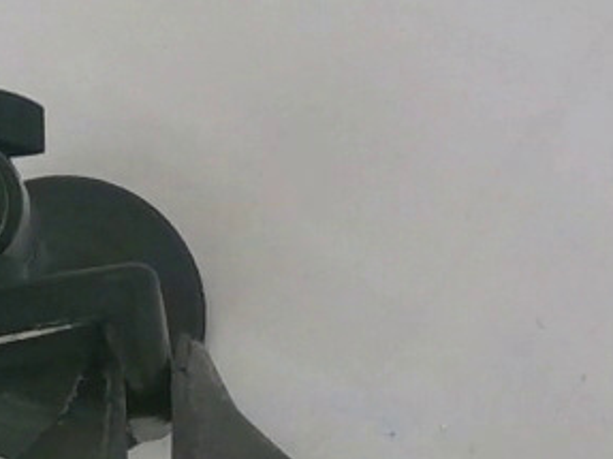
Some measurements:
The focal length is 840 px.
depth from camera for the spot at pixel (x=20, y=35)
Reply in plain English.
387 millimeters from the camera.
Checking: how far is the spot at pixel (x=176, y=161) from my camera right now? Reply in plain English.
Roughly 357 millimeters from the viewpoint.
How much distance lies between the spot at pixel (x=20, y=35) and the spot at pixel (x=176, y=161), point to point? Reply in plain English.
Just about 107 millimeters.
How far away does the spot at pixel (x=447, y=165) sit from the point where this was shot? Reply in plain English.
The depth is 355 millimeters.
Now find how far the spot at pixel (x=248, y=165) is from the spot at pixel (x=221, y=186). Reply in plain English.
I get 15 millimeters.
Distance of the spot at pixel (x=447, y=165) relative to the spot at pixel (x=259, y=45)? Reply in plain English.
My estimate is 100 millimeters.
